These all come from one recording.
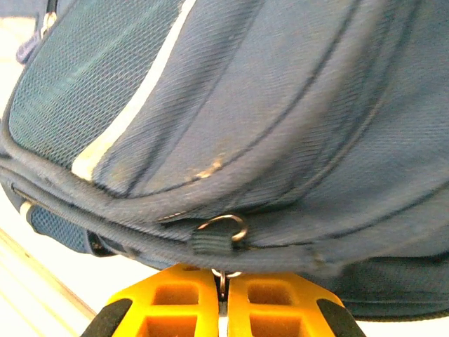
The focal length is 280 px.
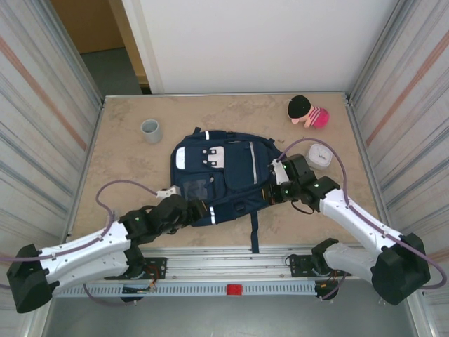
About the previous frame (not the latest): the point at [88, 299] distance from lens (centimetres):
26
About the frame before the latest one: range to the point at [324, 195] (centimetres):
9
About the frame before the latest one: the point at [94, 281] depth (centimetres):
26
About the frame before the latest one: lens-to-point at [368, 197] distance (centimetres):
9
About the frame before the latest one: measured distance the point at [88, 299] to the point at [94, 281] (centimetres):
2
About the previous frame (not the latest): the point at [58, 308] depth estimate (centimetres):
28
